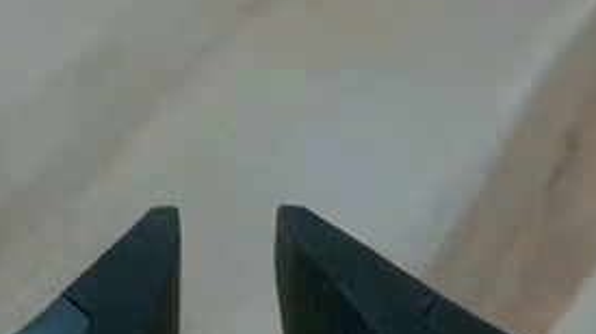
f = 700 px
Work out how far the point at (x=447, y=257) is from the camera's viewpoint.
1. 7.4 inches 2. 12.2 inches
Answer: 1. 7.4 inches
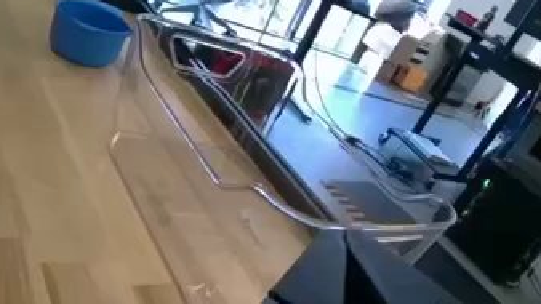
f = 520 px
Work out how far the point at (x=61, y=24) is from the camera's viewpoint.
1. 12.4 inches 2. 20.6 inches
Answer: 2. 20.6 inches
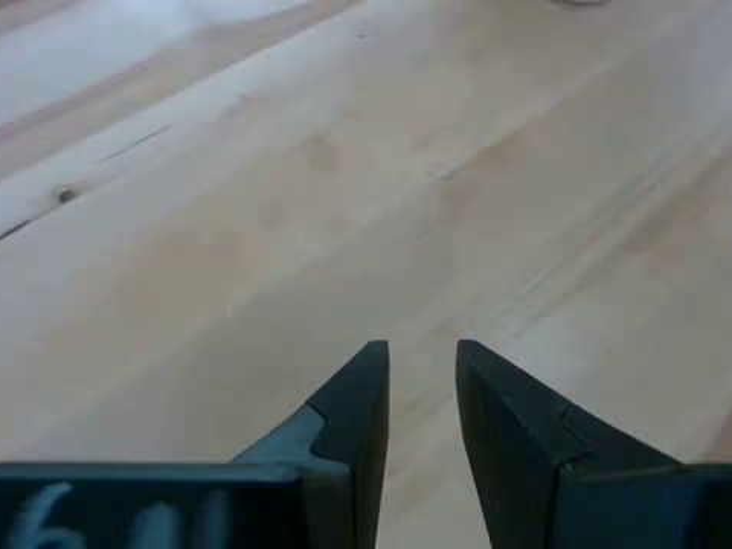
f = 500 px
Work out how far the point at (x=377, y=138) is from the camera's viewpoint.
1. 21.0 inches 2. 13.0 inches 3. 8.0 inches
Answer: 3. 8.0 inches
